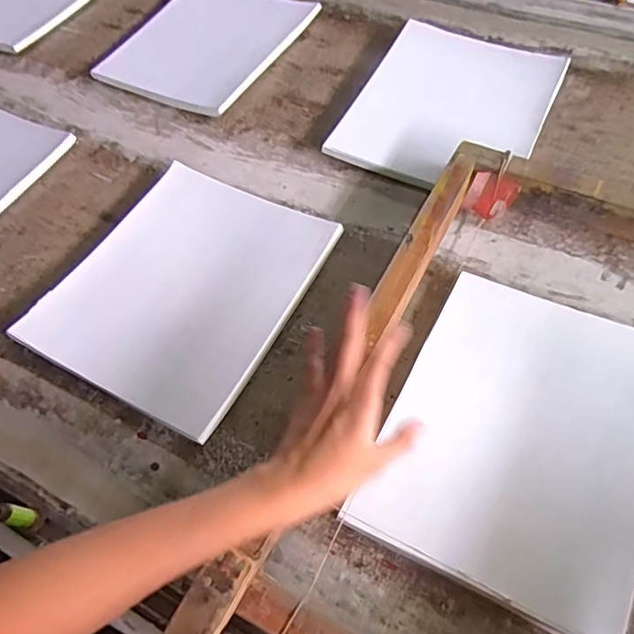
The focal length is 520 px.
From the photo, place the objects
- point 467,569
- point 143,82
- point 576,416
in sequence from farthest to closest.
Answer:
1. point 143,82
2. point 576,416
3. point 467,569

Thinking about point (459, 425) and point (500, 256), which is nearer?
point (459, 425)

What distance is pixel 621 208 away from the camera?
51.6 cm

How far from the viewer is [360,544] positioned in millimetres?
423

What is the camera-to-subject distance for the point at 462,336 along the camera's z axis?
1.648 feet

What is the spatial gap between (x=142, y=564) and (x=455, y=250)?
41.8 centimetres

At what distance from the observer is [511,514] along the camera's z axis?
42.1 cm

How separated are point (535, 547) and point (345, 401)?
19.3 cm

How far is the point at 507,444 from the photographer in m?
0.452

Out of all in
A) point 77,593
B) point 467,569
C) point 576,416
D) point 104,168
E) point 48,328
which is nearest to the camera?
point 77,593

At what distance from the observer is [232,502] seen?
1.122 ft

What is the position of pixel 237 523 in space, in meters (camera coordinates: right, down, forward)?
(-0.052, 0.134, 0.339)

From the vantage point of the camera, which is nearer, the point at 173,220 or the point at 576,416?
the point at 576,416

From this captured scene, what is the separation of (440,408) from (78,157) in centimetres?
56.1

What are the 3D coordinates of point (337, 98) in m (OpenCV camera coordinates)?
(0.028, -0.295, 0.708)

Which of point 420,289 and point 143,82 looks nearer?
point 420,289

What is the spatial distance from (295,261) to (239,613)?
328mm

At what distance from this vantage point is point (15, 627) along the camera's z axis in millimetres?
278

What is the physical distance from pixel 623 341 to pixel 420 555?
0.872 feet

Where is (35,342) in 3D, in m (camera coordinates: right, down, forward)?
(-0.276, 0.025, 0.519)

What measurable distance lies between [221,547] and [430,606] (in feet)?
0.580

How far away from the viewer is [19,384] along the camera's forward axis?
1.725 ft

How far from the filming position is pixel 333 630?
1.150 feet
